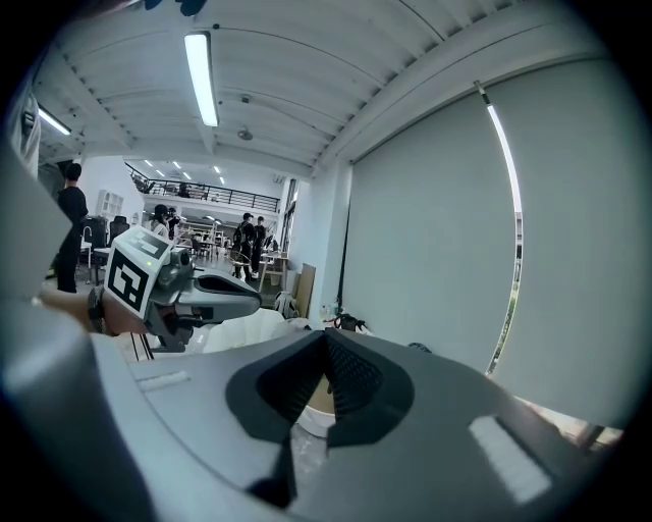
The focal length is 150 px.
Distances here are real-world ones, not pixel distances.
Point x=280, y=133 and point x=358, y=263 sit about 222 centimetres from each other.
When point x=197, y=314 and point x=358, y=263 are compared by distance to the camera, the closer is point x=197, y=314.
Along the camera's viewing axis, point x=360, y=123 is 142 centimetres out.
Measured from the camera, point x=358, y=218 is 183 centimetres away.
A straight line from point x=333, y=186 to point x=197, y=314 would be 218 centimetres long.
